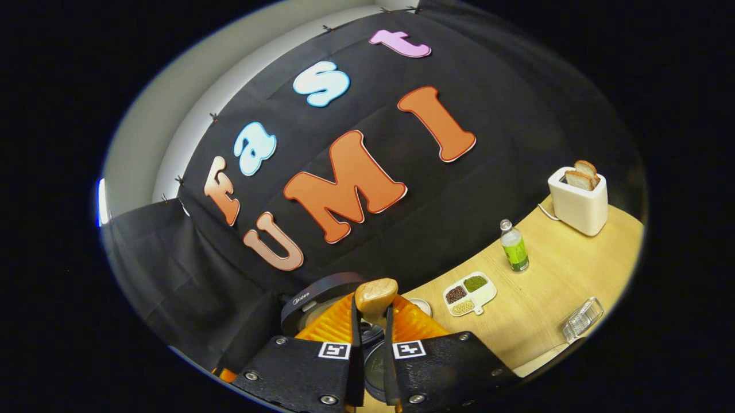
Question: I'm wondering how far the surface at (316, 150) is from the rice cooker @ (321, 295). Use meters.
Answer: around 0.528 m

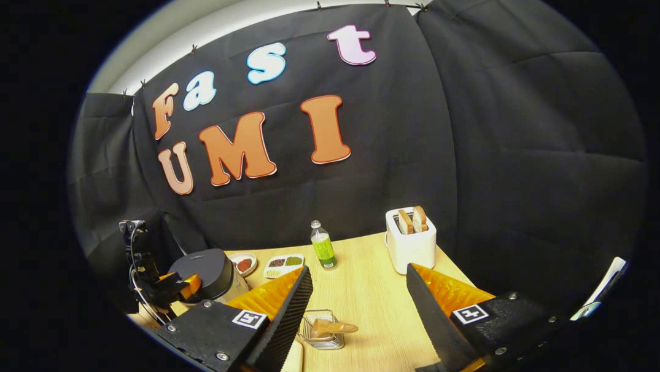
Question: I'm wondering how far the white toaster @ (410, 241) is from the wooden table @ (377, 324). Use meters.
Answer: around 0.256 m

